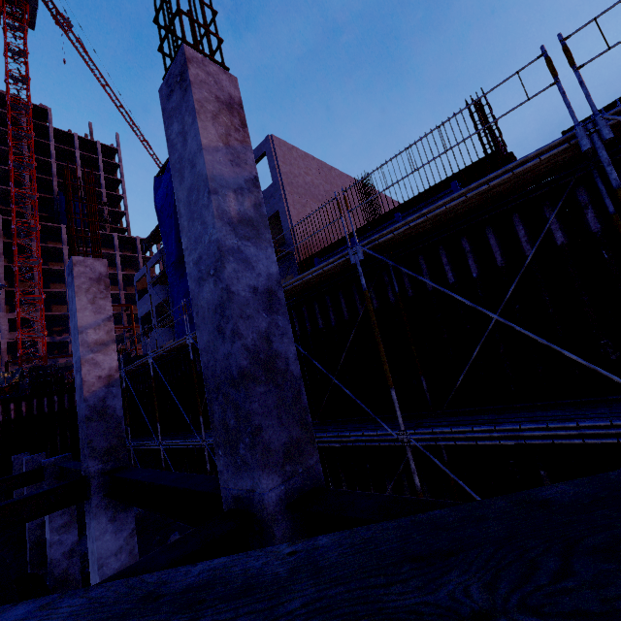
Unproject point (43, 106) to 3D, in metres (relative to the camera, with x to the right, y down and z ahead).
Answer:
(-56.55, -43.21, 65.69)

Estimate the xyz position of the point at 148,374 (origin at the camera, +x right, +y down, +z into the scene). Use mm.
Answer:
(-9731, 3828, 18703)

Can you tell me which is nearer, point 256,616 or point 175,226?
point 256,616

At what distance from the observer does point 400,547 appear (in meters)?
1.45

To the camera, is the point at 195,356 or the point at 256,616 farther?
the point at 195,356

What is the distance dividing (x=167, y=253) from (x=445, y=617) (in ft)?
83.5

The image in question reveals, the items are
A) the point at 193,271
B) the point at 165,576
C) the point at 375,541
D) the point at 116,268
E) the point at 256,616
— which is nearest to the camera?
the point at 256,616

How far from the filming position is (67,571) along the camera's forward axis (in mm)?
8336

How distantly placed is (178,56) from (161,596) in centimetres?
417

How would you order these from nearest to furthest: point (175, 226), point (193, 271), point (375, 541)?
point (375, 541)
point (193, 271)
point (175, 226)

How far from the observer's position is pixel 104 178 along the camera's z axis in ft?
221

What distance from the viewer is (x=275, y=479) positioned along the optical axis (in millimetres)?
2285

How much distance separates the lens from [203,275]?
274 cm

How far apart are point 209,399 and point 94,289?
203 inches

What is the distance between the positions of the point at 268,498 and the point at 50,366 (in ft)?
82.9

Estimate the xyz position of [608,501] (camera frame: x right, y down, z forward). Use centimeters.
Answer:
(138, 88, 143)

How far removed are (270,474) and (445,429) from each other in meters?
4.31

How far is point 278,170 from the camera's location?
18.3 m

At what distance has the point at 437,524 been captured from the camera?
1.56 m

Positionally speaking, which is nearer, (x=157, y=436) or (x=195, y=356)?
(x=195, y=356)

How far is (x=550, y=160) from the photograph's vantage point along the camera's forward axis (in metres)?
5.00

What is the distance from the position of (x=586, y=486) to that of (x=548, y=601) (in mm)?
878

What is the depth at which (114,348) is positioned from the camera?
6.23 m
